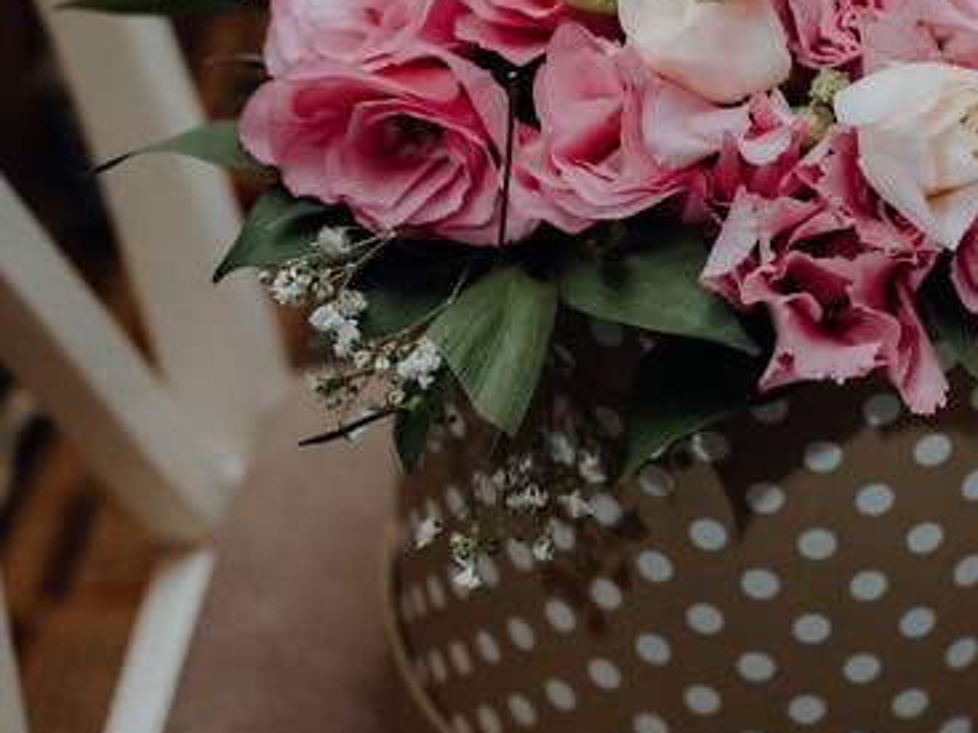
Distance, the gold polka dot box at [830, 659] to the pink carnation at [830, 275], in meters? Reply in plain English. roughly 0.115 m
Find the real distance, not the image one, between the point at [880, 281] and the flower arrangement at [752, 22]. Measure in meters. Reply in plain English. Straight line: 0.066 m.
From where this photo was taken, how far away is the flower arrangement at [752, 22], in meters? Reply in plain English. About 0.712 m.
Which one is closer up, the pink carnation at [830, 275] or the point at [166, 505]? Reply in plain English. It's the pink carnation at [830, 275].
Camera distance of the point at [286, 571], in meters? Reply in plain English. Maybe 0.990 m.
